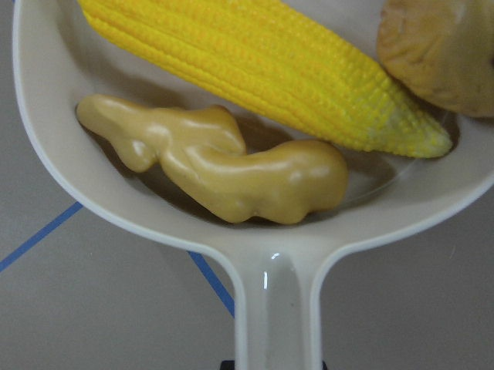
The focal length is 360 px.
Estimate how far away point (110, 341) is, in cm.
36.9
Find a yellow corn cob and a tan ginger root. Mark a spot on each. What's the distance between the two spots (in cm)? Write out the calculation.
Yellow corn cob: pixel (256, 53), depth ~ 15.8 cm
Tan ginger root: pixel (290, 180), depth ~ 16.1 cm
Difference in the image plane ~ 5.8 cm
Depth difference = 16.1 - 15.8 = 0.3 cm
Distance = sqrt(difference in the image plane**2 + depth difference**2) = sqrt(5.8**2 + 0.3**2) = 5.8 cm
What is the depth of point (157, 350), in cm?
36.1
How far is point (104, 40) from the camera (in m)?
0.190
